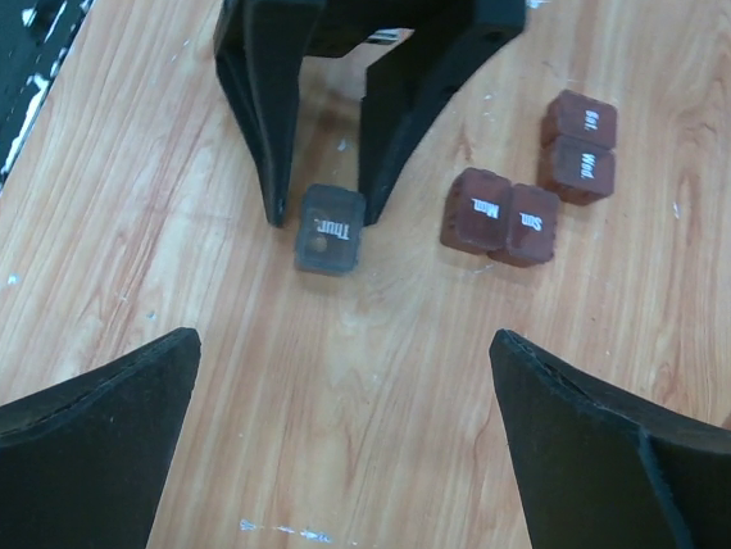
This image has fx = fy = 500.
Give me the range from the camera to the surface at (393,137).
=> 21.4 cm
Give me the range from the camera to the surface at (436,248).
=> 26.7 cm
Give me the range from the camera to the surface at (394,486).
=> 24.0 cm
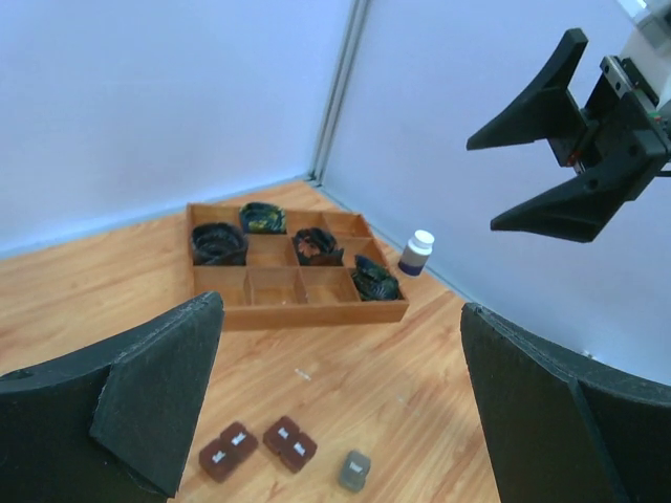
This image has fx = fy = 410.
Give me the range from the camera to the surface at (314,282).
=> 70.7 cm
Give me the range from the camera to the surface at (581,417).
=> 7.3 cm
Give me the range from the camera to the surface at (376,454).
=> 51.5 cm
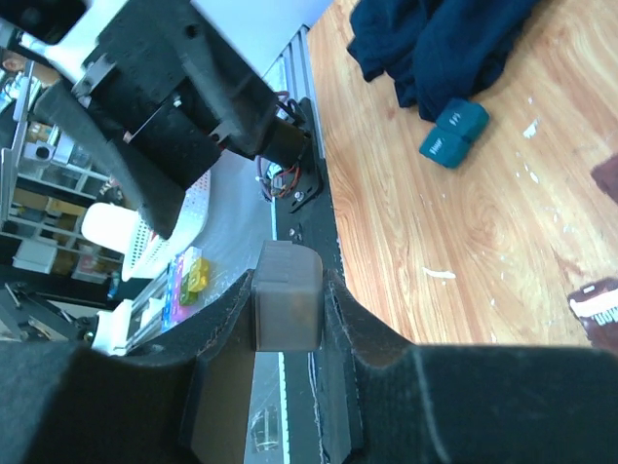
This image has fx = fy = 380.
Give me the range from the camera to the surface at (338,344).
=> 7.9 cm
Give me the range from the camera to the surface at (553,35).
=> 30.9 cm
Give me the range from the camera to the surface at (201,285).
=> 70.9 cm
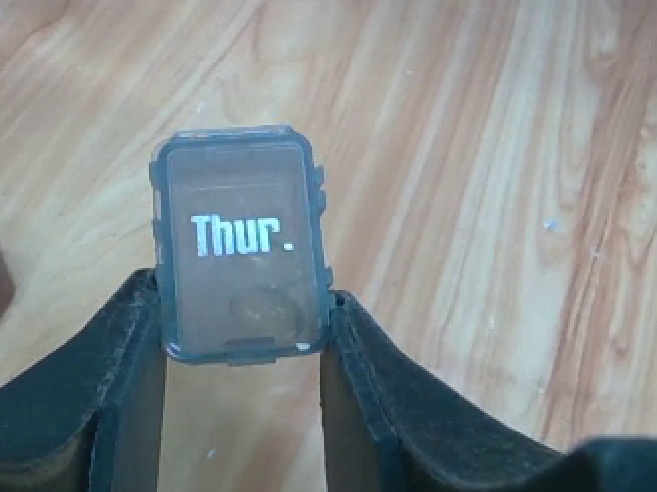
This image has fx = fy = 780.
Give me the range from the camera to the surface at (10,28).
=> 24.4 cm
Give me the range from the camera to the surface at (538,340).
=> 20.7 cm
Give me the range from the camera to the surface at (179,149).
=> 13.0 cm
